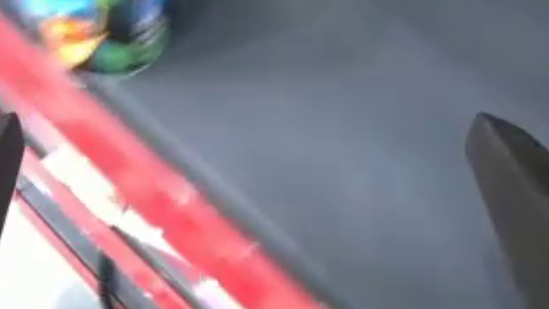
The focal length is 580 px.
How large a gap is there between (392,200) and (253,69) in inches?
3.62

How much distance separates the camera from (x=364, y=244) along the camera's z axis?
248mm

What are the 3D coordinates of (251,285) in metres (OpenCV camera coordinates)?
(-0.011, 0.057, 0.250)

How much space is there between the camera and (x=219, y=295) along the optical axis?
10.32 inches

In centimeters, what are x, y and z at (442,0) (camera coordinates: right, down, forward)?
(8.6, -8.1, 31.8)

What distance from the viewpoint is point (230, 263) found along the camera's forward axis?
25.3 centimetres

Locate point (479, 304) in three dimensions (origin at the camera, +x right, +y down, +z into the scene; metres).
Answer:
(0.079, 0.059, 0.240)

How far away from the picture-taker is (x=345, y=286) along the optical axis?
23.9cm

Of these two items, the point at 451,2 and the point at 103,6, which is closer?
the point at 103,6

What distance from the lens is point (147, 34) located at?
0.26m

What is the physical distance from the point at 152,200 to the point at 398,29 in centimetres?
15.2

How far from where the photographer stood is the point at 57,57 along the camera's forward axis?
28.5 centimetres

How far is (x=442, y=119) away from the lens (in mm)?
282

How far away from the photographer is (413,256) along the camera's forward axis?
0.813 ft

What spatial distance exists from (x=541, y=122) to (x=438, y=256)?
0.285ft

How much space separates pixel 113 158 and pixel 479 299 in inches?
6.74

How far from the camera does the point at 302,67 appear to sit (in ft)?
0.95

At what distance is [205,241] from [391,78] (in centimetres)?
12.0

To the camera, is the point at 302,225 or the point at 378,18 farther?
the point at 378,18

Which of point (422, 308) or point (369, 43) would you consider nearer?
point (422, 308)

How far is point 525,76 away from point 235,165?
14.8 cm
